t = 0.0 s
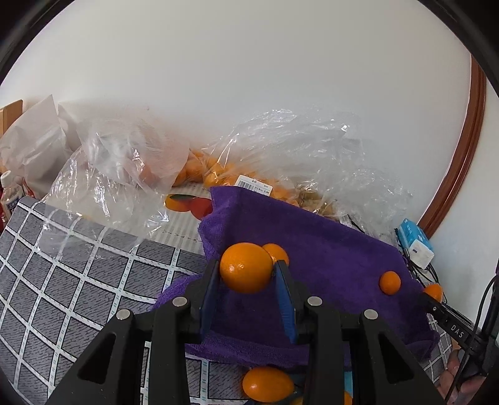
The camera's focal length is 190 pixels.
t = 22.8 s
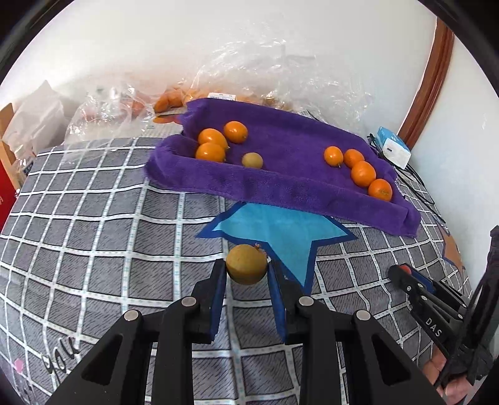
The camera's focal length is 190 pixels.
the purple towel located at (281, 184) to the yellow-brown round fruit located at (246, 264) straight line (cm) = 10
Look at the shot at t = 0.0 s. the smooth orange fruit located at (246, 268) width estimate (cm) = 3
